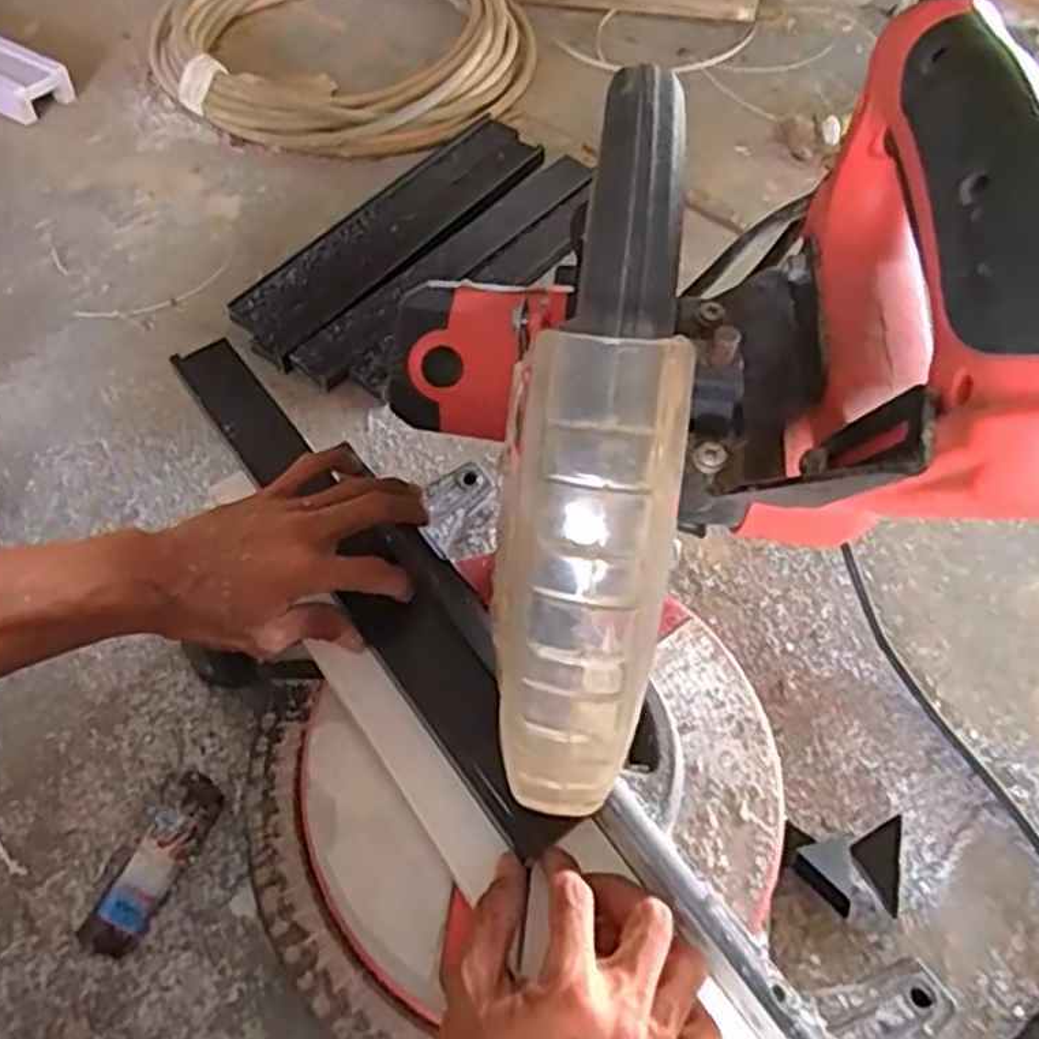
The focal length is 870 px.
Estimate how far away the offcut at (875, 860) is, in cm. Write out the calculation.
Edges: (896, 815), (893, 918)
Actual size ~ 6.2 cm
Apparent size = sqrt((896 - 893)**2 + (918 - 815)**2) = 103 px
Distance from the camera = focal length * actual size / apparent size = 870 * 6.2 / 103 = 52.4 cm
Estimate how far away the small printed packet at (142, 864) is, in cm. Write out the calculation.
Edges: (209, 777), (98, 954)
Actual size ~ 12.9 cm
Apparent size = sqrt((209 - 98)**2 + (954 - 777)**2) = 209 px
Distance from the camera = focal length * actual size / apparent size = 870 * 12.9 / 209 = 53.7 cm
